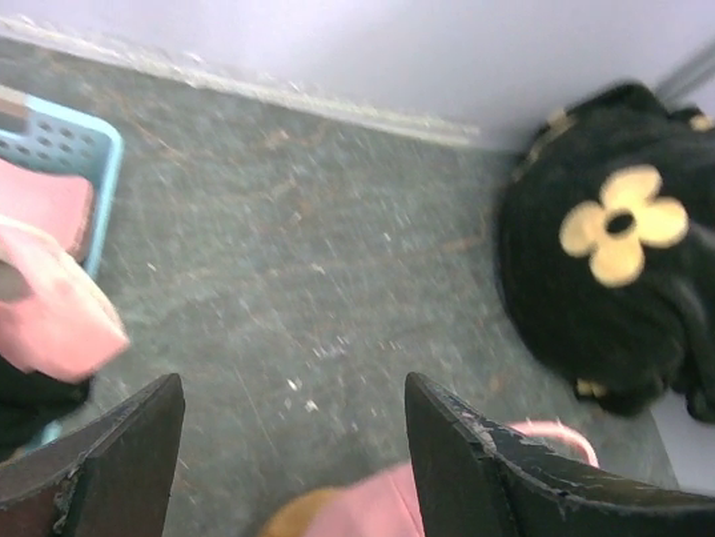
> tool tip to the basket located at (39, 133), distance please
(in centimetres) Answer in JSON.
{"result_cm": 33.7}
